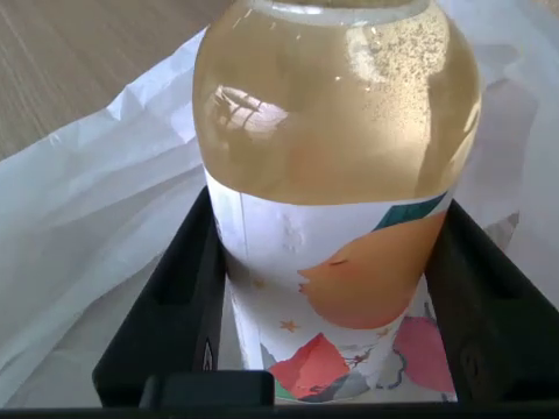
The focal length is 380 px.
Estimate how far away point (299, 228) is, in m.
0.080
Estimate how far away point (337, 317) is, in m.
0.102
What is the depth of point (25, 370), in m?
0.183
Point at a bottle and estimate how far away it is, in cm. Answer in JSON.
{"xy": [338, 98], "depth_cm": 7.2}
